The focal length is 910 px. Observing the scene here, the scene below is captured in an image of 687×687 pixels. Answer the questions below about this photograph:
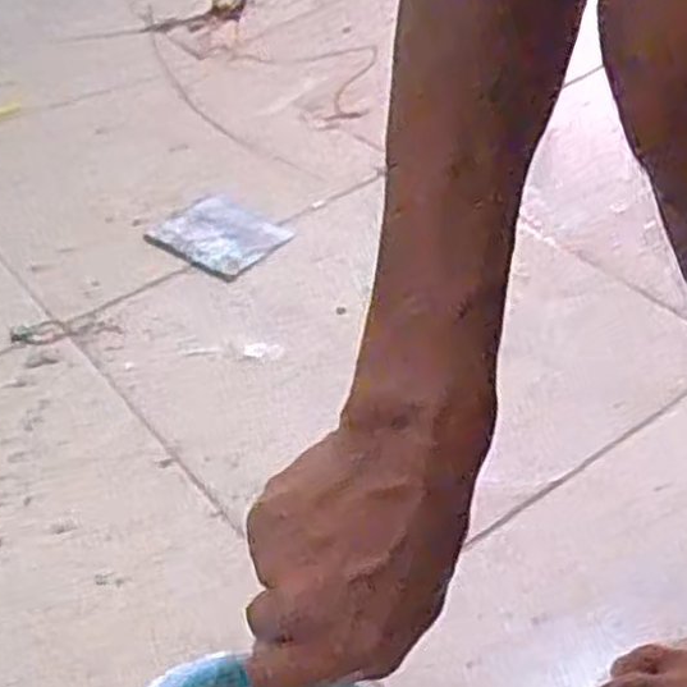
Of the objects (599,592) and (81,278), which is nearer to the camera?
(599,592)

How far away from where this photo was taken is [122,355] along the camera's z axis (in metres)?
0.76

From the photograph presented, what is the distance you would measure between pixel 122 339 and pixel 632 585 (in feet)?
1.49

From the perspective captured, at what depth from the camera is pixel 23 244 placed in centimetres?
88.9

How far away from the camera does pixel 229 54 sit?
1.25 meters

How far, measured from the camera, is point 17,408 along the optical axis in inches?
28.31

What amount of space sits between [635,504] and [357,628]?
34.6 cm

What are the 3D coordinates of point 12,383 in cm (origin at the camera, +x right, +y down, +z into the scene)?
(-27.3, 3.4, 74.0)

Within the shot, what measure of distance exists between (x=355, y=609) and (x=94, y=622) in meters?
0.30

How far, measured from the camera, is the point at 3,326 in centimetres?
79.0

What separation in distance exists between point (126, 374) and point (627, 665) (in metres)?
0.44

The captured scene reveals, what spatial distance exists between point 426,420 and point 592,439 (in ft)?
1.18

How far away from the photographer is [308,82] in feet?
3.78

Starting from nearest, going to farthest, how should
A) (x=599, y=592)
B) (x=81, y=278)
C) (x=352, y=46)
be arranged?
(x=599, y=592)
(x=81, y=278)
(x=352, y=46)

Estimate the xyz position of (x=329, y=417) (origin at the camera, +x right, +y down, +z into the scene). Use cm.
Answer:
(-1.1, 5.7, 68.1)

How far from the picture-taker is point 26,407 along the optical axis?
72.0cm

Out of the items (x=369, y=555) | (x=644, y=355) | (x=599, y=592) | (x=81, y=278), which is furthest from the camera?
(x=81, y=278)

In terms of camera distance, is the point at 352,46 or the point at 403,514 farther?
the point at 352,46

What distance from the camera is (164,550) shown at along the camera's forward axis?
0.61m

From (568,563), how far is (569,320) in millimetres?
228

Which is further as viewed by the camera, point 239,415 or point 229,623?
point 239,415

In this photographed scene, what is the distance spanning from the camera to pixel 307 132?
3.439 ft

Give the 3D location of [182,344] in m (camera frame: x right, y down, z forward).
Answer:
(-0.136, 0.003, 0.766)
